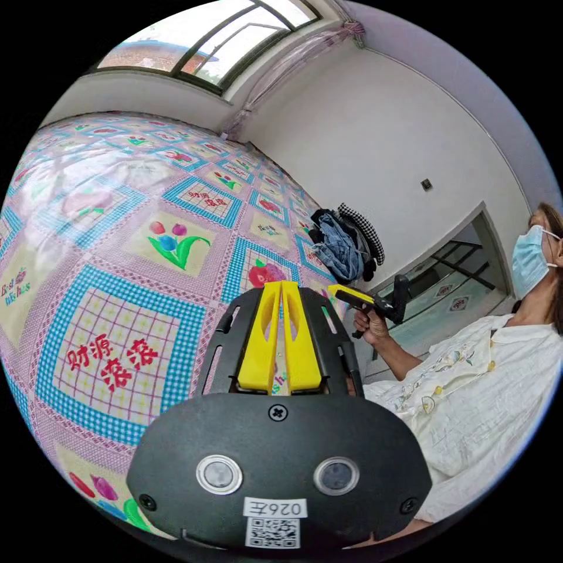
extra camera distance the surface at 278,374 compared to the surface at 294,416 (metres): 0.24
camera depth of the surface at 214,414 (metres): 0.04
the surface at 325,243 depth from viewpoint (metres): 0.88
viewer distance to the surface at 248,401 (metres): 0.05
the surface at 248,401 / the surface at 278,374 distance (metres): 0.27
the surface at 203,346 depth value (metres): 0.25
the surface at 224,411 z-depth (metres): 0.05
